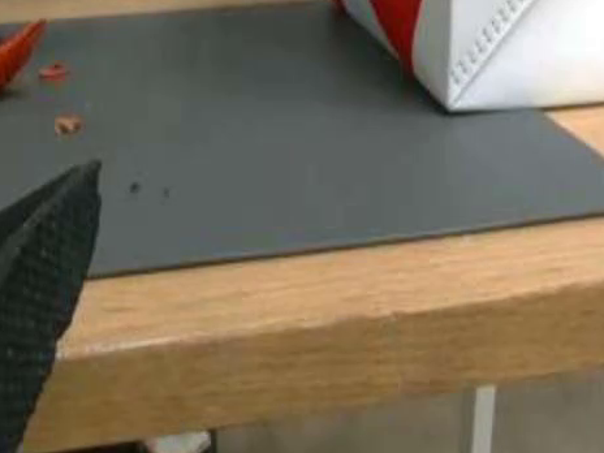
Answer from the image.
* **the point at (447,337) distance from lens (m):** 0.169
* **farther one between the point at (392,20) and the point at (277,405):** point at (392,20)
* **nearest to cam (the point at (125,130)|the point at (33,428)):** point at (33,428)
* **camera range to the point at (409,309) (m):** 0.167
